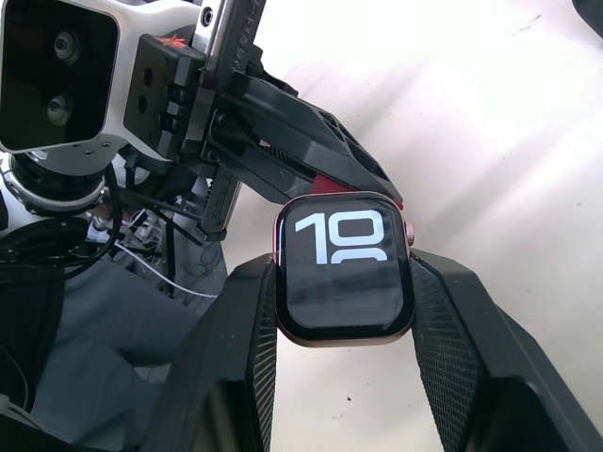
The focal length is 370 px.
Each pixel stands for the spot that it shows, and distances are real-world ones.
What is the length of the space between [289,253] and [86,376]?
637 millimetres

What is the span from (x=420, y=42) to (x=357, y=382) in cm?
22.1

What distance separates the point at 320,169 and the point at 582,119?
123 mm

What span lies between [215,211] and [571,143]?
15.5 cm

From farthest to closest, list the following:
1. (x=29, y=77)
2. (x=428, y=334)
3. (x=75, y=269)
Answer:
1. (x=75, y=269)
2. (x=29, y=77)
3. (x=428, y=334)

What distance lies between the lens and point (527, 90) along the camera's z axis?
0.179 m

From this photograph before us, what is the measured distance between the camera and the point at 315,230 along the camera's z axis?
98 millimetres

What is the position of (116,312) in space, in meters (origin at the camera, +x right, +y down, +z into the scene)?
(-0.338, 0.155, 0.661)

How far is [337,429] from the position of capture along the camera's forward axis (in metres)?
0.170

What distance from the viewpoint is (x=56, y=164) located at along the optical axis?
0.224 metres

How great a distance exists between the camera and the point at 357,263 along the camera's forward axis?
9.3 cm

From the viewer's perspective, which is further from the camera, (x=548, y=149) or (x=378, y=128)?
(x=378, y=128)

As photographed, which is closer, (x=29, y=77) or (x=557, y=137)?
(x=29, y=77)

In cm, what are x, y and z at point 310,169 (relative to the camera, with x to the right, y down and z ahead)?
(0.2, -1.9, 12.0)

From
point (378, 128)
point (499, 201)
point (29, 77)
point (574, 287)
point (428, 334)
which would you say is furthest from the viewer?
point (378, 128)

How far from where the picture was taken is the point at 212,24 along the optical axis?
12.2cm

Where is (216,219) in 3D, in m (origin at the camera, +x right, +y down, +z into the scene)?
(-0.039, -0.003, 0.166)

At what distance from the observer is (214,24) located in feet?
0.398

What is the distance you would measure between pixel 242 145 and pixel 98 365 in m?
0.623

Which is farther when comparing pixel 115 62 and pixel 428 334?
pixel 115 62

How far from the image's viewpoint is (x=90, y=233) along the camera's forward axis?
30.4 cm

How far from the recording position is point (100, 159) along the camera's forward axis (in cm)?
23.6

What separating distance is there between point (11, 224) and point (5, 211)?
1.1cm
